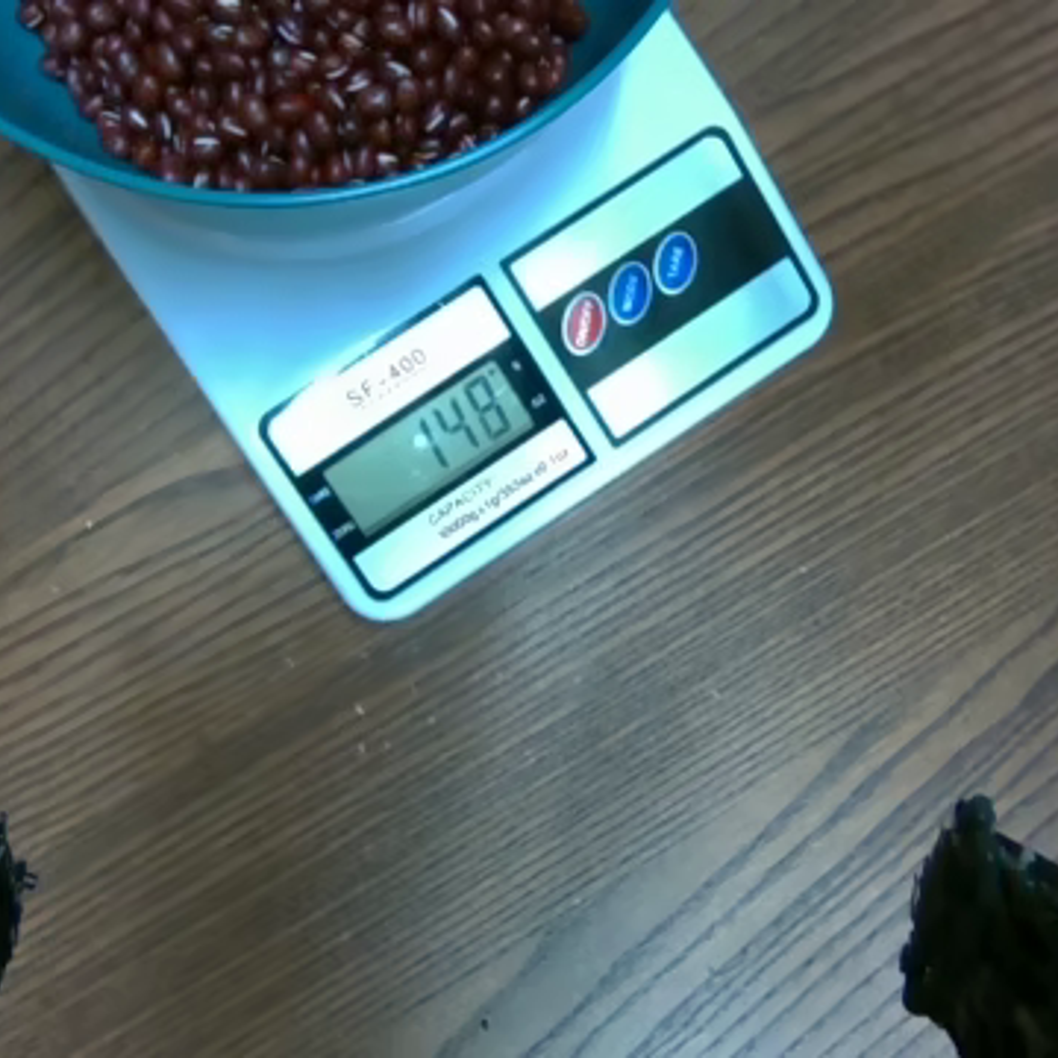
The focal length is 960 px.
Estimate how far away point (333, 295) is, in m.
0.24
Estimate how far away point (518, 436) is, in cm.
24.8
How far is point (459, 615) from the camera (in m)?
0.26
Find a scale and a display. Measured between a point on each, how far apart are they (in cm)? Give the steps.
Scale: pixel (456, 357), depth ≈ 24.3 cm
Display: pixel (468, 421), depth ≈ 24.7 cm
Difference in the image plane ≈ 1.6 cm
Depth difference = 24.7 - 24.3 = 0.4 cm
Total distance = √(difference in the image plane² + depth difference²) = √(1.6² + 0.4²) = 1.6 cm
